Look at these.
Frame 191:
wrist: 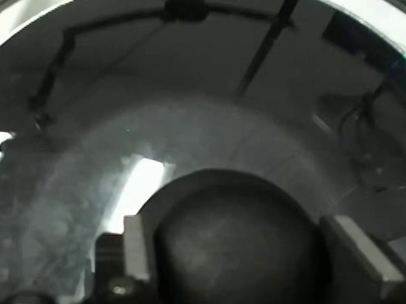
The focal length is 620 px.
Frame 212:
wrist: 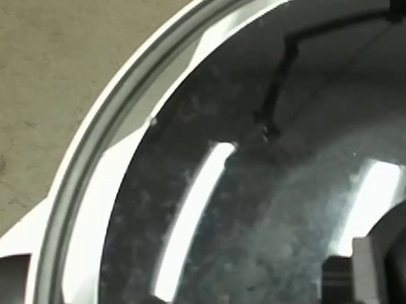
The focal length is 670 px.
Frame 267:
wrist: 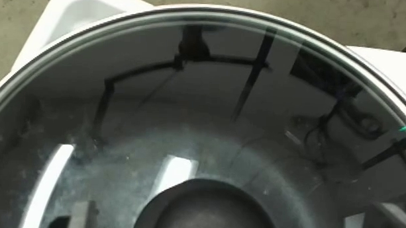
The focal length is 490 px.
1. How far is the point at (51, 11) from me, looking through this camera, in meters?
Roughly 0.351 m.
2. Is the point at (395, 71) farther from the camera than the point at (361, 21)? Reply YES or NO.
NO.
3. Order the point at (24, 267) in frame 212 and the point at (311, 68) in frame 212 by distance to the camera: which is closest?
The point at (311, 68) in frame 212.
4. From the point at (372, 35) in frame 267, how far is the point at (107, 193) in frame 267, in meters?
Roughly 1.189 m.
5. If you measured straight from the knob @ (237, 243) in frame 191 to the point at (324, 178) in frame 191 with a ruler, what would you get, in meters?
Roughly 0.090 m.
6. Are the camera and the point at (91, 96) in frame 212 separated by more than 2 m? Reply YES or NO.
NO.
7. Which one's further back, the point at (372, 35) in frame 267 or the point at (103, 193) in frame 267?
The point at (372, 35) in frame 267.
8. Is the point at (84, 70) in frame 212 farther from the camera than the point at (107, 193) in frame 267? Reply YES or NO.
YES.
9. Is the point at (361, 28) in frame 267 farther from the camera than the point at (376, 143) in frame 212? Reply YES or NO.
YES.
